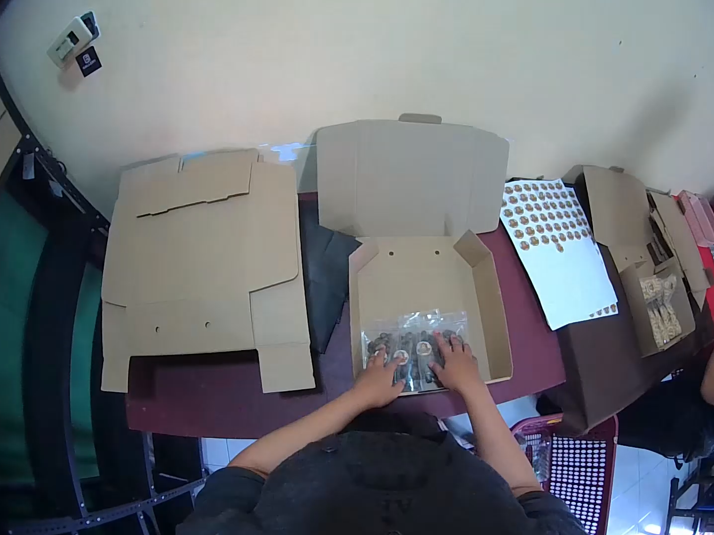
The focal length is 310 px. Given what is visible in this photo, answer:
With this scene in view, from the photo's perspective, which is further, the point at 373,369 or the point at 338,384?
the point at 338,384

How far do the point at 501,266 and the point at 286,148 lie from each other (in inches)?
25.25

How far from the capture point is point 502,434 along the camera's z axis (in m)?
0.409

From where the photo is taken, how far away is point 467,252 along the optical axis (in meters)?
0.734

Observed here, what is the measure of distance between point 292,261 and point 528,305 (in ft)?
1.898

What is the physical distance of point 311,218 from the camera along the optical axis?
741mm

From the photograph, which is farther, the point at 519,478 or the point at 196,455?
the point at 196,455

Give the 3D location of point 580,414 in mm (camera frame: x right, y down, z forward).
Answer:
(593, 408, 590)

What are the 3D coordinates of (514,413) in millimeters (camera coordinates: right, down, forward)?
(774, 745, 1253)

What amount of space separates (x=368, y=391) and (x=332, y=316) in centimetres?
24.9

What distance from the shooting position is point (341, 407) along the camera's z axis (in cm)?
45.6

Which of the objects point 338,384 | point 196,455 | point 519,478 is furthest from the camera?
point 196,455

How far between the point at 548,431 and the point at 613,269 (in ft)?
2.082

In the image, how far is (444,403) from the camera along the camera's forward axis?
0.632 meters

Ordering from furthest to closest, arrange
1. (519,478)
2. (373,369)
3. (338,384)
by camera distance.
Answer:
(338,384) → (373,369) → (519,478)

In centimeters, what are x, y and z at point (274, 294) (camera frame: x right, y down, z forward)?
(-14.9, 4.9, 53.6)

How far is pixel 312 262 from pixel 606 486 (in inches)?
42.60

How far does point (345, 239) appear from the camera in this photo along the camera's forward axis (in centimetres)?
77.7

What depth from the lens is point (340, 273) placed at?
2.453ft

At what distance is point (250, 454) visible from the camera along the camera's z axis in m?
0.374

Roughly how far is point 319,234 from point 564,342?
701 millimetres

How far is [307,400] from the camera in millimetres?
589
